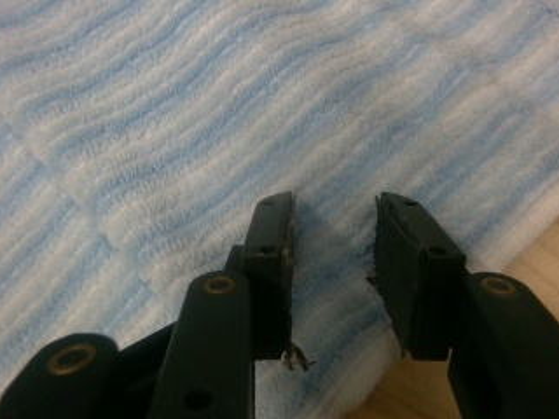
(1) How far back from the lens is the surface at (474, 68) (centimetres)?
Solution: 12.6 centimetres
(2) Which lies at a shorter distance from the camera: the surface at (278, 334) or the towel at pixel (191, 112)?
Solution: The surface at (278, 334)
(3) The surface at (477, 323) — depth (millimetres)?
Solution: 61 millimetres
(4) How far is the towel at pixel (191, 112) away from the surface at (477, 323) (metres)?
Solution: 0.102 metres
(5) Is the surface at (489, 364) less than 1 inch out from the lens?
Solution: No
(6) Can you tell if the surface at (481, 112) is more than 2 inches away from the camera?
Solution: Yes
